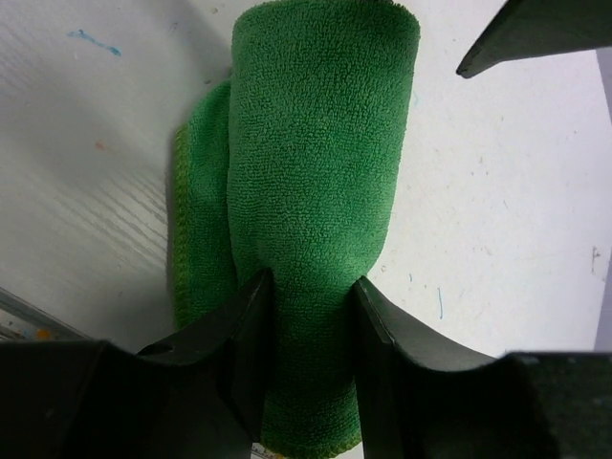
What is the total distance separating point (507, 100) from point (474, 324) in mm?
219

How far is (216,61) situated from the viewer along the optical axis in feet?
0.533

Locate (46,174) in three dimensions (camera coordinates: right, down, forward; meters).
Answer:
(-0.088, -0.020, 0.123)

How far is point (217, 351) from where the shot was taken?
70mm

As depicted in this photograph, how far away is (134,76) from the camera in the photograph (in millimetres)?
140

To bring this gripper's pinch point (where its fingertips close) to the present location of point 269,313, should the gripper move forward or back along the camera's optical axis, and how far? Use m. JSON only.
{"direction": "back", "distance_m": 0.024}

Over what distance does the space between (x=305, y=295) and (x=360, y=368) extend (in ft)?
0.097

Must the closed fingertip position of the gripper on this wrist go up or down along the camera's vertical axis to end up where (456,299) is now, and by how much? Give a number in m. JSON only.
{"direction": "down", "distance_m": 0.034}

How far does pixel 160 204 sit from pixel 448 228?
0.218 m

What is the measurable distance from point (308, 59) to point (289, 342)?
0.305 ft

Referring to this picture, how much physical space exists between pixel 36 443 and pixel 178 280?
4.87 inches

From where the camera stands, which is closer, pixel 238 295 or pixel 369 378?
pixel 369 378

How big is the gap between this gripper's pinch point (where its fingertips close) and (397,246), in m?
0.114

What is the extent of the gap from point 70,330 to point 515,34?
155mm

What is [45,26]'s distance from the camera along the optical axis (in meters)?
0.122

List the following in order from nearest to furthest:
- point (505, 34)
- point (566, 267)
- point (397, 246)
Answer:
point (505, 34) → point (397, 246) → point (566, 267)

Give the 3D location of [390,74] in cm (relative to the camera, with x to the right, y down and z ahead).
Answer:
(2.6, -5.5, 12.7)

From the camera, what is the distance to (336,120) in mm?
123

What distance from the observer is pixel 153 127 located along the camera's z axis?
14.5 cm

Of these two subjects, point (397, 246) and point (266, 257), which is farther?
point (397, 246)

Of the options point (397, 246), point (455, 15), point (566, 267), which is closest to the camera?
point (397, 246)

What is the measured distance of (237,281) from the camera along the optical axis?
152mm

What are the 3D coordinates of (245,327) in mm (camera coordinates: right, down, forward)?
(-16, 22, 89)

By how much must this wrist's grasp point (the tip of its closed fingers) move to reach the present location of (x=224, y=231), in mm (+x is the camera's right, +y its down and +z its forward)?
(-34, -19, 1)

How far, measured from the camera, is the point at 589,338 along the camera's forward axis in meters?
0.571

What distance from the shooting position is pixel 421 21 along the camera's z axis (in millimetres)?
266

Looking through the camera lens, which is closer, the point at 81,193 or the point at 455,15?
the point at 81,193
